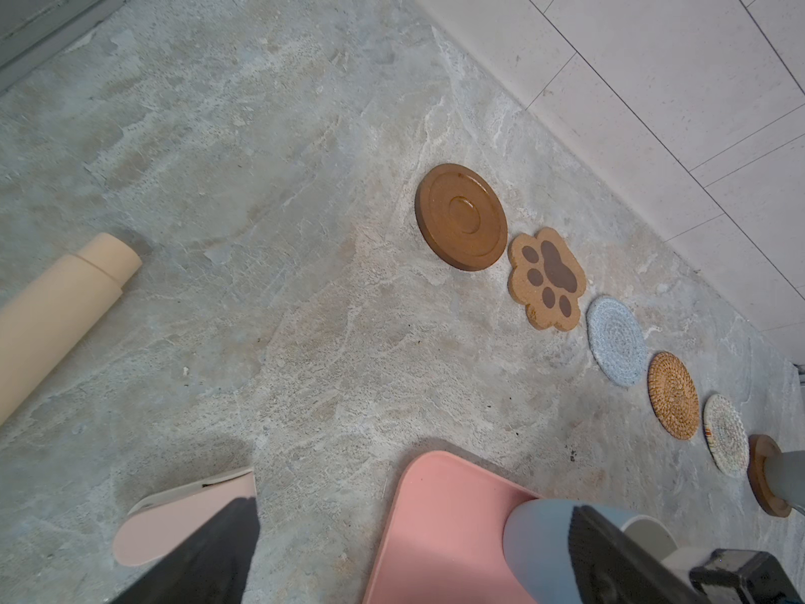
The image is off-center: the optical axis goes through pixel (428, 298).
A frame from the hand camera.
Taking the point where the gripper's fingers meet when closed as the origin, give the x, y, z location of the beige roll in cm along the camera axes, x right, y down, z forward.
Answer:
-18.3, -6.2, 8.5
